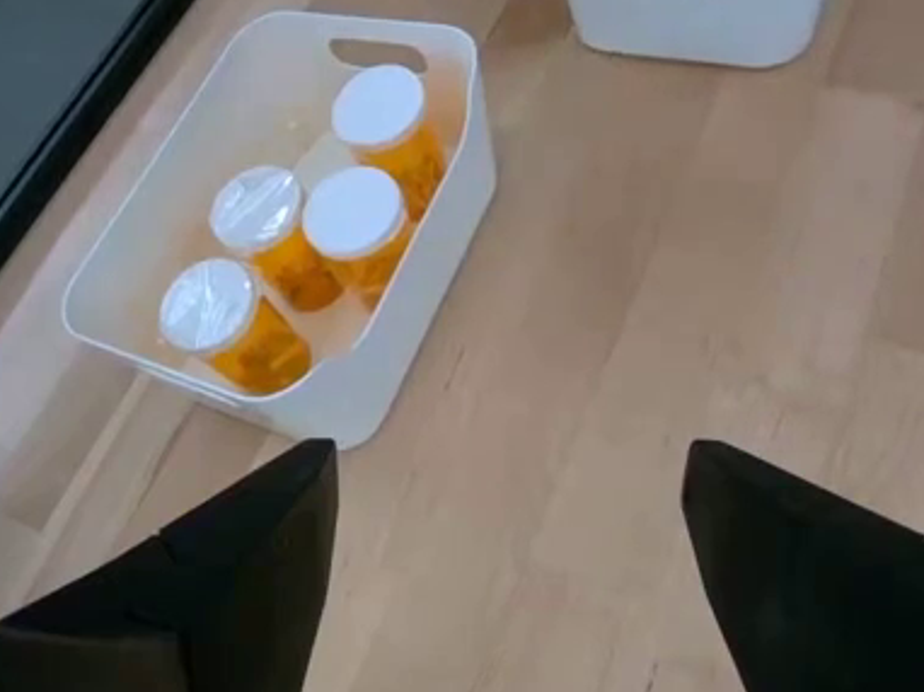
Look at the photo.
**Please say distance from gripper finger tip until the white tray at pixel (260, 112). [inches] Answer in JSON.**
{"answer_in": 14.5}

